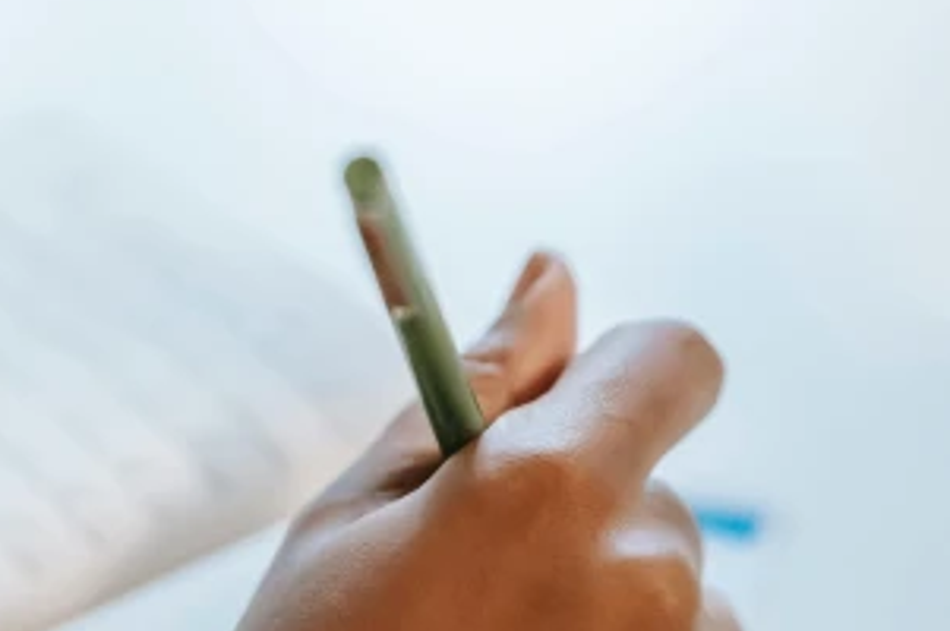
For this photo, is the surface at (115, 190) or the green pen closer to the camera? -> green pen
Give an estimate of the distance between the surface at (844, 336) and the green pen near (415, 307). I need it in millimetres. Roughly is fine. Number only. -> 205
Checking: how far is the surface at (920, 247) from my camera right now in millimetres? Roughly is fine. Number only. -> 731
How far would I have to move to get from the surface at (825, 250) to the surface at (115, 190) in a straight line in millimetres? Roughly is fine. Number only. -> 146
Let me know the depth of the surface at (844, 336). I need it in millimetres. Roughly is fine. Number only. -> 709
